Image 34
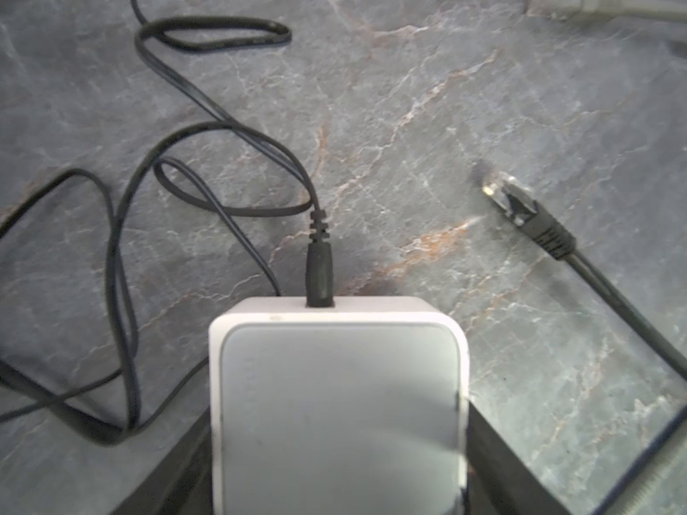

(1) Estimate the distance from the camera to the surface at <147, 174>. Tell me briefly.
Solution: Roughly 10.0 cm from the viewpoint.
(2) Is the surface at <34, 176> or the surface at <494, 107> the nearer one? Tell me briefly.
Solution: the surface at <34, 176>
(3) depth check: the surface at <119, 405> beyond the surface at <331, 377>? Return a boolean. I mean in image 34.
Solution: True
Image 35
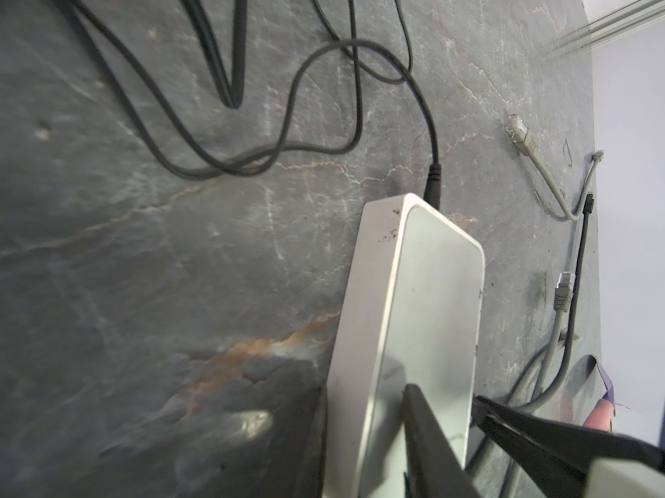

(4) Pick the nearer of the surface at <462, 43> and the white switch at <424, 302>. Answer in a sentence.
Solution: The white switch at <424, 302> is the nearer one.
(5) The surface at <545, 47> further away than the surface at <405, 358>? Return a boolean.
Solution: True
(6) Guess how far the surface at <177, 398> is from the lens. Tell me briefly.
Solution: 7.6 cm from the camera.
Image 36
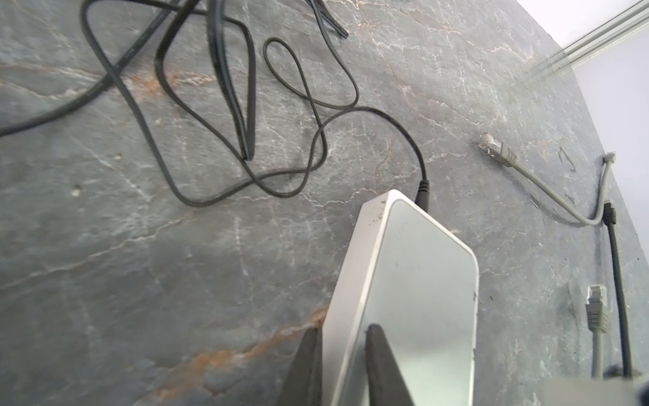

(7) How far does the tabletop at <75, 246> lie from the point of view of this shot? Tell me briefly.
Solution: Depth: 8.5 cm.
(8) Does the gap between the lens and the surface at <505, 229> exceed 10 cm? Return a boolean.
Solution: True
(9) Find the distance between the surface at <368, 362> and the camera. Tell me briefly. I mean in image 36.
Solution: Somewhere near 8.1 cm.
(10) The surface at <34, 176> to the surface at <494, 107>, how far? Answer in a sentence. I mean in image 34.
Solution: I get 17.7 cm.
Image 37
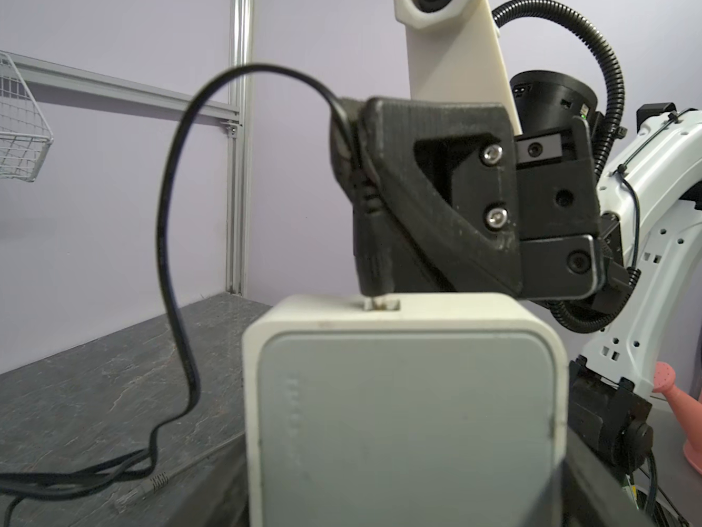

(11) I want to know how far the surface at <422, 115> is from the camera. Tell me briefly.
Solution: Roughly 8.7 cm from the viewpoint.
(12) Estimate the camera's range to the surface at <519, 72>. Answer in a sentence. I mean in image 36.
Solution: It's 33.7 cm away.
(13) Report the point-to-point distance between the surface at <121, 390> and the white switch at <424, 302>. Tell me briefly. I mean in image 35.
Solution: Somewhere around 8.9 cm.
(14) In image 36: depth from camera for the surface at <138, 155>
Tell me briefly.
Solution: Roughly 9.9 cm.
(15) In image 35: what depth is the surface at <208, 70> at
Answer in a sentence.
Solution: The depth is 8.2 cm.
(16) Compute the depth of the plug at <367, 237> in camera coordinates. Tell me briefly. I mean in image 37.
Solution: Roughly 7.8 cm.
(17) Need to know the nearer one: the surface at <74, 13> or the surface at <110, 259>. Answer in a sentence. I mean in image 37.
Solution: The surface at <74, 13> is closer.
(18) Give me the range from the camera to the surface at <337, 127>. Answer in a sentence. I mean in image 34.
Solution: I'd say 11.4 cm.
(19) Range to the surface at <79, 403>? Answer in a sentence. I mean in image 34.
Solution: It's about 9.5 cm away.
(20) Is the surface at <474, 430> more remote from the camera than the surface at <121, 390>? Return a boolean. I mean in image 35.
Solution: True
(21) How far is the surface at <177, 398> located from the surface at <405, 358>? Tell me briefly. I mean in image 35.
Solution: About 6.6 cm.
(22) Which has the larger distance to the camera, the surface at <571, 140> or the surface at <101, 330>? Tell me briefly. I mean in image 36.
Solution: The surface at <571, 140>, by depth.
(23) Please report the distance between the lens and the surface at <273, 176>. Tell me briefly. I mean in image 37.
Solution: Roughly 87.0 cm.
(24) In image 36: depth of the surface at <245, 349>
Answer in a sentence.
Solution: Its depth is about 10.0 cm.
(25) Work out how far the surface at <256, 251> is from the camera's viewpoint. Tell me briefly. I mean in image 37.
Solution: 93.1 cm or so.
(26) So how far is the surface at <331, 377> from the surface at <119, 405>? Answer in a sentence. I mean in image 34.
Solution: I get 7.8 cm.
